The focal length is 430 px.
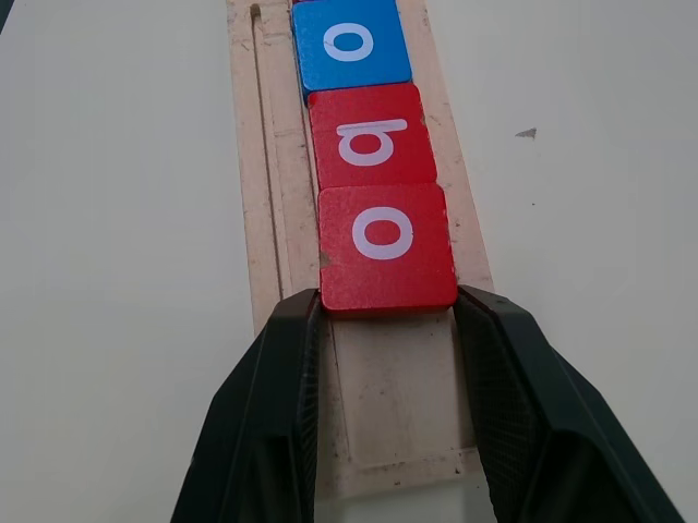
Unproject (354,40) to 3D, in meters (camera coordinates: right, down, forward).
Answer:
(0.004, -0.061, 0.118)

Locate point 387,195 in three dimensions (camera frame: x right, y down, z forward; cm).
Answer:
(1.0, -1.5, 9.8)

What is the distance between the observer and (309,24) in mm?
122

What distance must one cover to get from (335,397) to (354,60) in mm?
87

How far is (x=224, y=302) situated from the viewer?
12.1 centimetres

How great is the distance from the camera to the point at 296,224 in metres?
0.11

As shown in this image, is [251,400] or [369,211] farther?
[369,211]

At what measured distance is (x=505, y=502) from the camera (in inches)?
2.79

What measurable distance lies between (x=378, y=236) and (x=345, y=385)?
3.3 cm

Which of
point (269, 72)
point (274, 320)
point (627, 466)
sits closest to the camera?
point (627, 466)

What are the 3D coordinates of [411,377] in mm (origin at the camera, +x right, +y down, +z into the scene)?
(15, 25, 93)

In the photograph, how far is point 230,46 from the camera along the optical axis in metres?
0.13

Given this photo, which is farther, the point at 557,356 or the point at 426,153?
the point at 426,153

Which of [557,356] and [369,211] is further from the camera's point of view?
[369,211]

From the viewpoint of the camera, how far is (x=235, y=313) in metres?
0.12

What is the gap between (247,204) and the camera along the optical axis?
11.6 centimetres

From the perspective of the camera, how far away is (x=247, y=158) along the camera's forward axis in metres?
0.12

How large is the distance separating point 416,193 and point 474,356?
0.04m

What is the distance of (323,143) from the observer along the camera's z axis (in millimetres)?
106

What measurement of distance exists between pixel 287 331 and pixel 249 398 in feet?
0.05

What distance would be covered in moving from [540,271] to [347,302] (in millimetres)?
66

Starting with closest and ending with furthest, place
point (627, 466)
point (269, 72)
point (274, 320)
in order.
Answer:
point (627, 466) < point (274, 320) < point (269, 72)

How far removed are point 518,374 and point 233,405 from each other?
0.143ft
